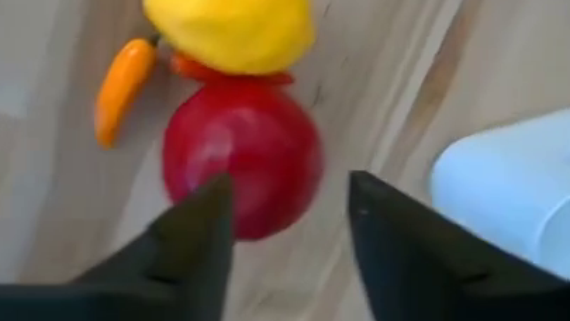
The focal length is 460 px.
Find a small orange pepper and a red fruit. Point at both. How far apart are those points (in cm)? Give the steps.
Small orange pepper: pixel (123, 90), depth: about 19.4 cm
Red fruit: pixel (241, 159), depth: about 17.0 cm
Gap across the image: about 5.8 cm
Depth gap = 19.4 - 17.0 = 2.4 cm
Straight-line distance = sqrt(gap across the image^2 + depth gap^2) = sqrt(5.8^2 + 2.4^2) = 6.3 cm
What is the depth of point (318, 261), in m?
0.253
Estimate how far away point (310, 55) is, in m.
0.220
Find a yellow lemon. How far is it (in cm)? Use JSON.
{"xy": [227, 6], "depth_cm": 16.2}
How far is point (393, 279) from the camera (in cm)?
7.9
